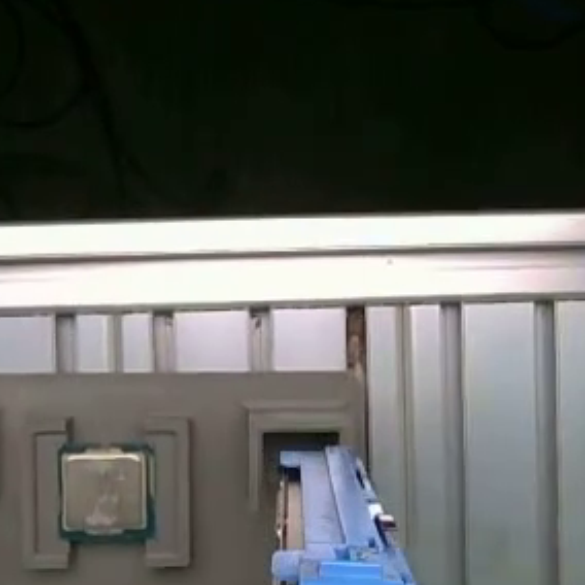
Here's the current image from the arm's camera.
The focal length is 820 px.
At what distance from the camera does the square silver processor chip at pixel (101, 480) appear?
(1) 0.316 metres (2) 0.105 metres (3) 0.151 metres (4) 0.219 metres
(1)

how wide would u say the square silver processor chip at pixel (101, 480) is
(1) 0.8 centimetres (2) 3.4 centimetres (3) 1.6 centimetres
(2)

